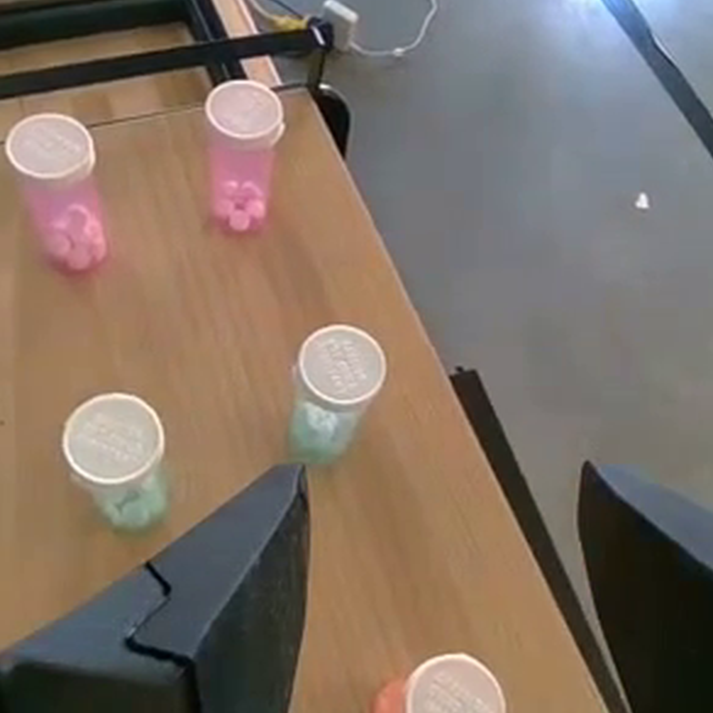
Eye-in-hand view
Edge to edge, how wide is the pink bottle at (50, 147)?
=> 23 mm
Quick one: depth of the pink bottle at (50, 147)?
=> 250 mm
